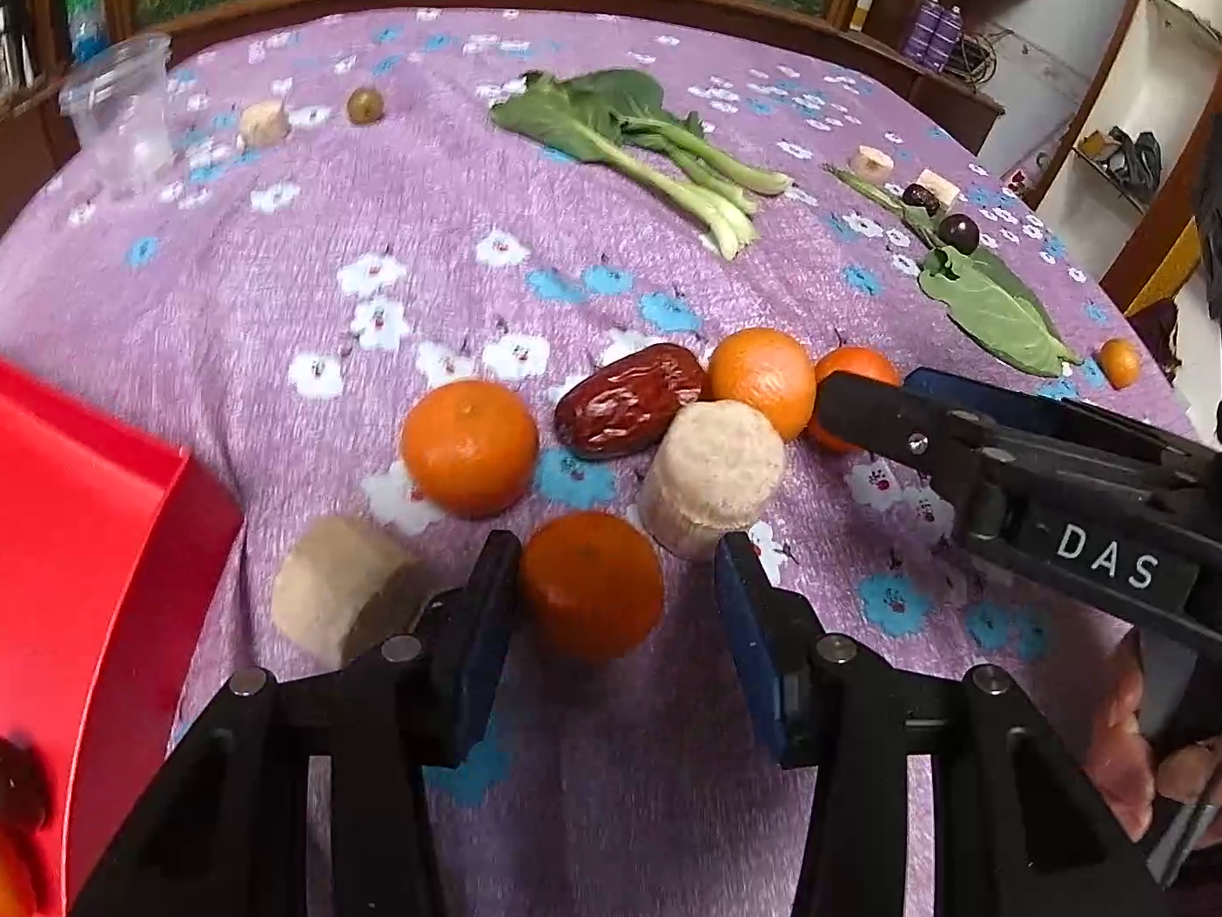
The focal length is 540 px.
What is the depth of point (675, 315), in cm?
18.9
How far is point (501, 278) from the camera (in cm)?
18.3
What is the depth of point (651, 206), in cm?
22.8
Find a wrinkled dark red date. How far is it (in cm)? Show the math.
Position in the image: (628, 402)
Endpoints: (560, 440), (702, 369)
Apparent span = sqrt((702 - 560)**2 + (440 - 369)**2) = 159 px
Actual span ~ 4.3 cm
Depth = focal length * actual span / apparent span = 540 * 4.3 / 159 = 14.6 cm
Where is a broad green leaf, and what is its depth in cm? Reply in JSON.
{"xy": [1005, 324], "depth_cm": 23.1}
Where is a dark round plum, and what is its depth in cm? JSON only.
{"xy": [957, 229], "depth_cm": 26.4}
